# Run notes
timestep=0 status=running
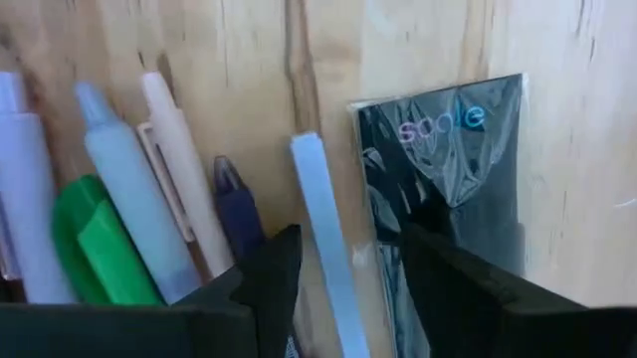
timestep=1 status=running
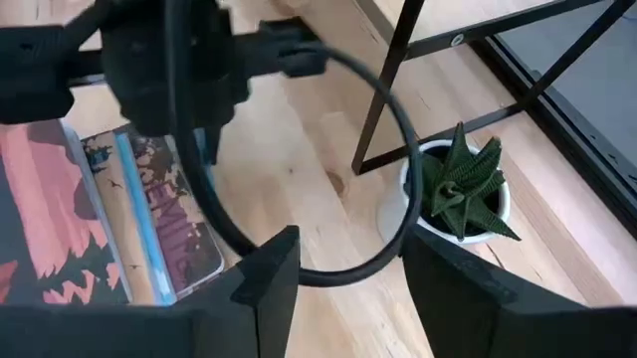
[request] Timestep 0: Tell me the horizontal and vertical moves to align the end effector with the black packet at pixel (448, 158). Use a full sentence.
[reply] For a straight-on approach to the black packet at pixel (448, 158), shift the end effector 3.3 centimetres right and 2.4 centimetres up.
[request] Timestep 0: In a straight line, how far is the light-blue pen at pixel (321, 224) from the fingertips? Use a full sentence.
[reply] Measured from the fingertips, the light-blue pen at pixel (321, 224) is 1.2 centimetres away.
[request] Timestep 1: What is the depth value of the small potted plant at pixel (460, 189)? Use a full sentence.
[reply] The small potted plant at pixel (460, 189) sits 20.2 centimetres from the camera.
